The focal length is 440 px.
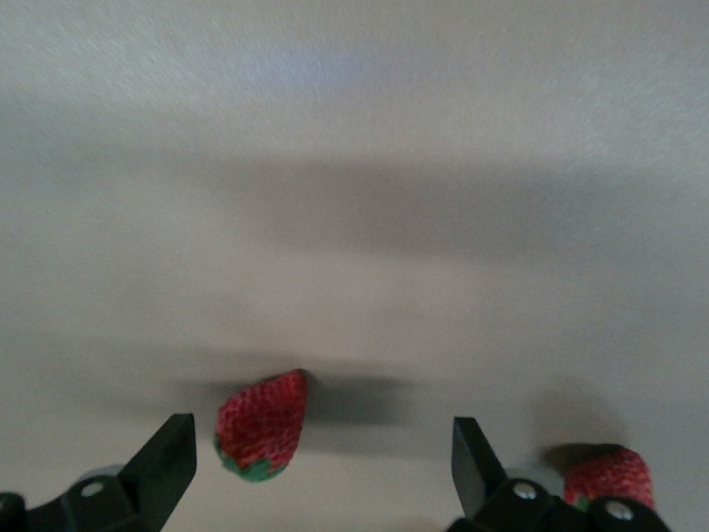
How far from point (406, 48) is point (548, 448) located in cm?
15.9

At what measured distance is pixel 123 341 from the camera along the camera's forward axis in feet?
0.518

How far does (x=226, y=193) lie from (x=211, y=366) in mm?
65

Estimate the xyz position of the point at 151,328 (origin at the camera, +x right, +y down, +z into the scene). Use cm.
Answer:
(-7.3, 2.2, 15.6)

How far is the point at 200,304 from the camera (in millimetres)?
154

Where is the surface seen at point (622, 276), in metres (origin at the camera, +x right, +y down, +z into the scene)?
(0.095, 0.004, 0.153)

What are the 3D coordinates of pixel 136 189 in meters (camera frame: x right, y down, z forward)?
(-0.071, -0.025, 0.141)

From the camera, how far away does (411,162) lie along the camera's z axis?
0.140 metres

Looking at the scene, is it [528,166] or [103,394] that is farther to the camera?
[103,394]

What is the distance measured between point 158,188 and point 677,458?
0.226 m

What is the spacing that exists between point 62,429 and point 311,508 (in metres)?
0.104

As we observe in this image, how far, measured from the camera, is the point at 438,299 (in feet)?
0.507

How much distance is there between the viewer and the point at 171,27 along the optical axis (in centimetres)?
12.7

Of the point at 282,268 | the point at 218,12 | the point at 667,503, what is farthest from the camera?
the point at 667,503

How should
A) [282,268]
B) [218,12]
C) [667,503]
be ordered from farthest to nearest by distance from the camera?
1. [667,503]
2. [282,268]
3. [218,12]

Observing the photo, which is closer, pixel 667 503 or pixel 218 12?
pixel 218 12

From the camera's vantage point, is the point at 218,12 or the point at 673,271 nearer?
the point at 218,12

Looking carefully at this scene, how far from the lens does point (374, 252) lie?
14.9 cm

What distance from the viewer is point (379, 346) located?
0.160 meters

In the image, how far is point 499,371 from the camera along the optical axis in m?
0.164

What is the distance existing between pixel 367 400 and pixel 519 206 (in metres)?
0.090

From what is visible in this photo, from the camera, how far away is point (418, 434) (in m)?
0.172

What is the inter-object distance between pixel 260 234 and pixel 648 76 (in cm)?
13.2
